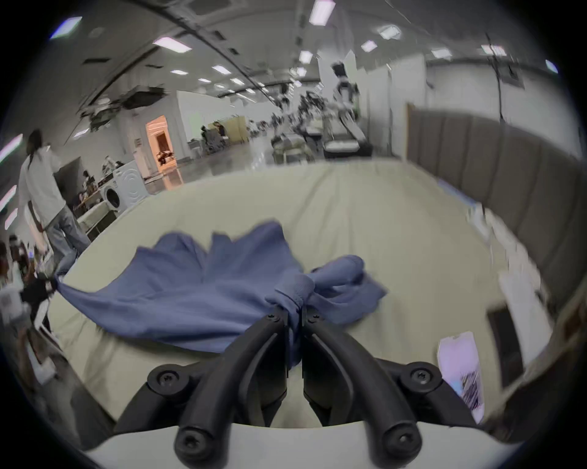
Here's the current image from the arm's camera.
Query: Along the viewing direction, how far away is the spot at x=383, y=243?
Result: approximately 29.5 cm
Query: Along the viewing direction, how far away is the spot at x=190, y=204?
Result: approximately 59.8 cm
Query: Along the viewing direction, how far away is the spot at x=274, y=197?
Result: approximately 51.0 cm
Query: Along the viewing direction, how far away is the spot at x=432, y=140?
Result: approximately 56.7 cm
